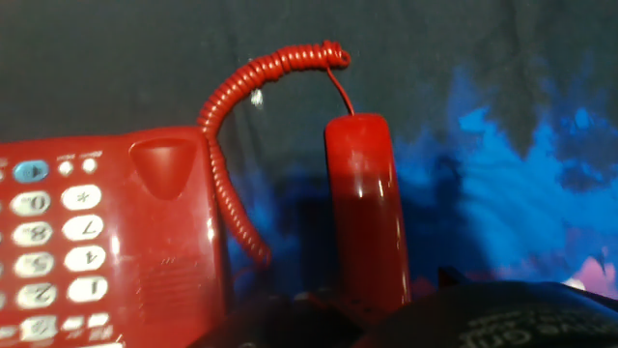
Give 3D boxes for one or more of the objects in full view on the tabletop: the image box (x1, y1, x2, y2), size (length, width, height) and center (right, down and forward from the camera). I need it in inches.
red telephone handset: [198, 42, 411, 322], [7.6, 4.9, 1.3], [-0.1, 0.4, 12.1] in

